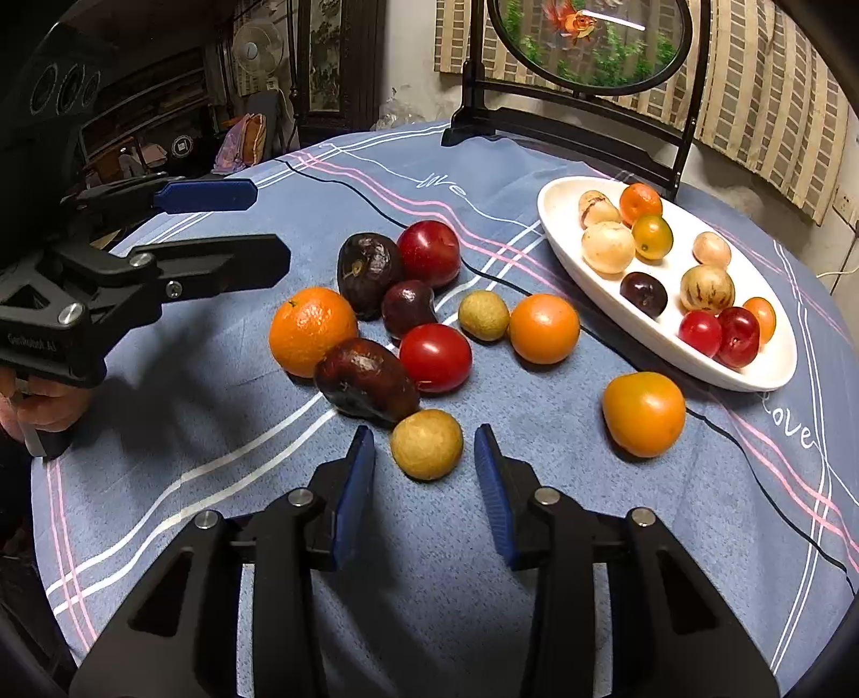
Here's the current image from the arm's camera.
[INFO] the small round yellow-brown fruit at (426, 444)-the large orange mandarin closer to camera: The small round yellow-brown fruit
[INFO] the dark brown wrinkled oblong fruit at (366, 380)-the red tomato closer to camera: The dark brown wrinkled oblong fruit
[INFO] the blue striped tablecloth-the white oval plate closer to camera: The blue striped tablecloth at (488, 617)
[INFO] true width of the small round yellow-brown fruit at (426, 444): 0.028 m
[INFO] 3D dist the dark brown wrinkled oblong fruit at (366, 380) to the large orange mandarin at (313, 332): 0.037 m
